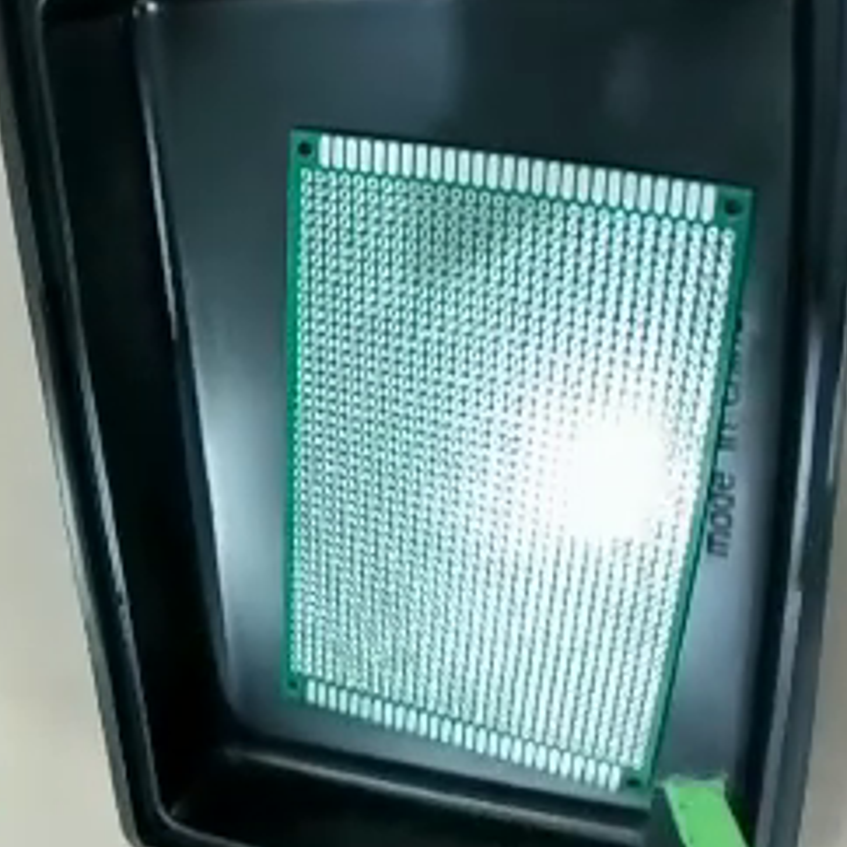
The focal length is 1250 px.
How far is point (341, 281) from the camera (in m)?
0.221
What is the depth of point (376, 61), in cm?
20.2
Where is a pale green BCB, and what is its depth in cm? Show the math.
Pixel: (516, 463)
Edges: (292, 442), (706, 489)
Size in pixels = sqrt((706 - 292)^2 + (489 - 442)^2) = 417 px
Real size ≈ 7.8 cm
Depth = focal length * real size / size in pixels = 1250 * 7.8 / 417 = 23.4 cm
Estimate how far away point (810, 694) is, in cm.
17.9
